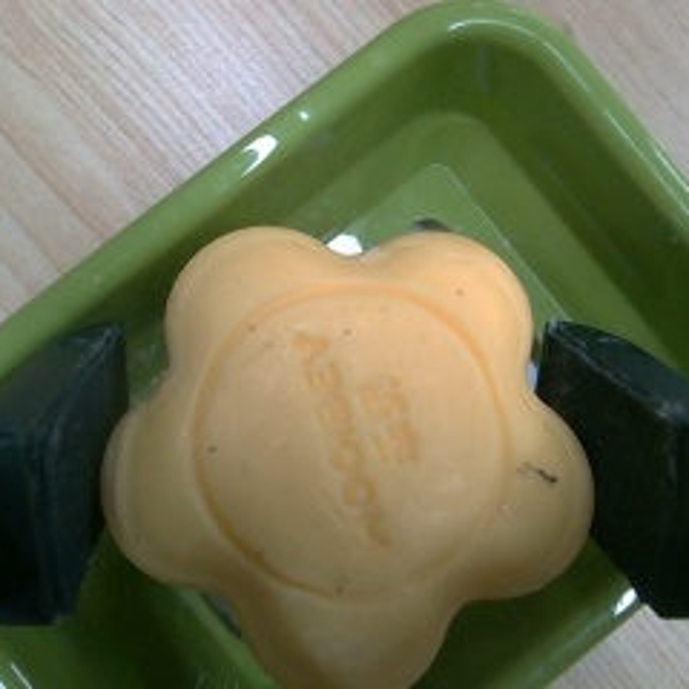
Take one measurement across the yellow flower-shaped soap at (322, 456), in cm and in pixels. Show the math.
Actual span ~ 5.6 cm
Opposite edges: (110, 456), (581, 456)
Span in the image = 581 - 110 = 471 px
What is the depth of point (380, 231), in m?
0.118
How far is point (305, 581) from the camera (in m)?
0.065
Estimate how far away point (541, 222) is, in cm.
11.6
